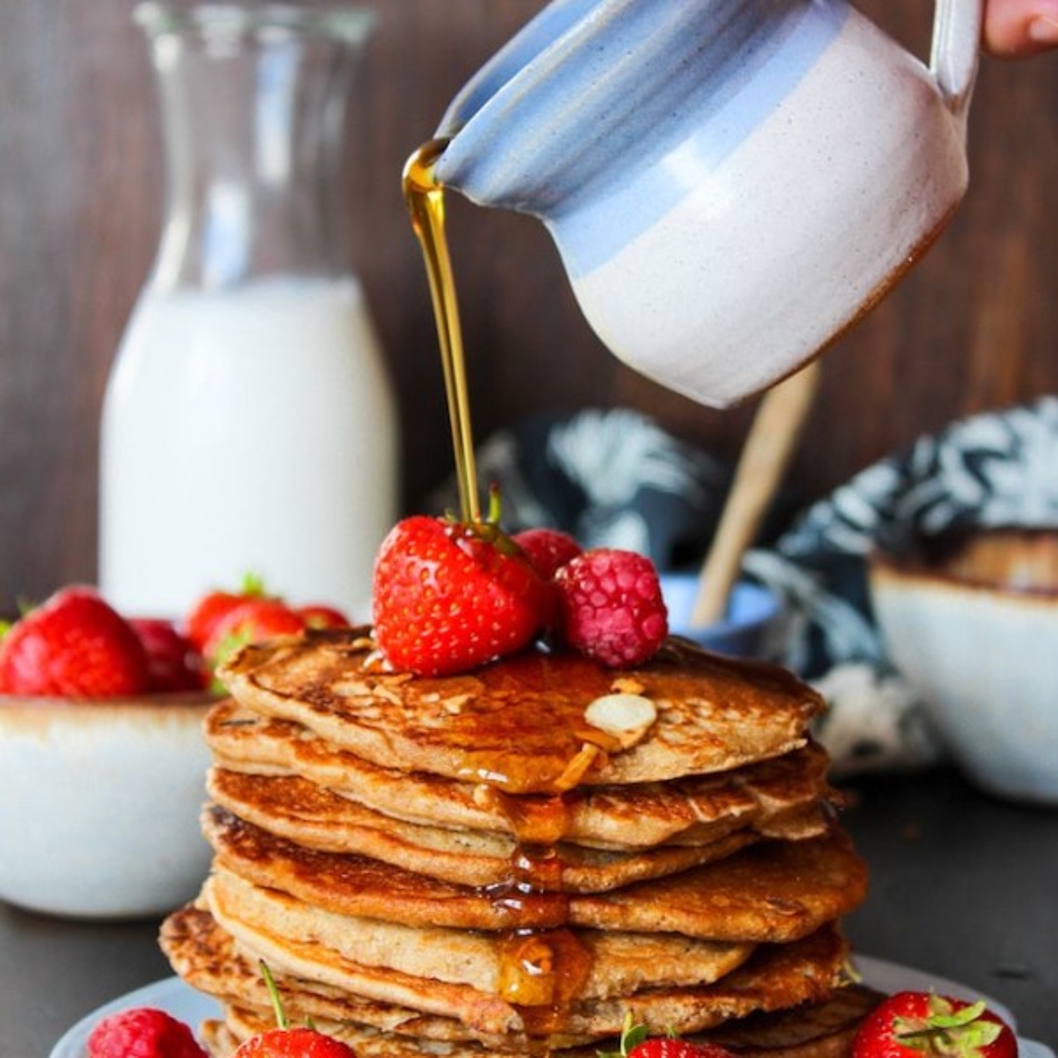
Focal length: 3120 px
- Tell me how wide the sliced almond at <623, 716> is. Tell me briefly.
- Roughly 0.9 centimetres.
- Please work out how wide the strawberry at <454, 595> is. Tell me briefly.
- Probably around 3.0 centimetres.
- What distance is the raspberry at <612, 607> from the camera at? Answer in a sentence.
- I'd say 55.2 centimetres.
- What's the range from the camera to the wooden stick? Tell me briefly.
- Roughly 82.6 centimetres from the viewpoint.
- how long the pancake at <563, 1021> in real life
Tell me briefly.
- About 10.0 centimetres, I think.
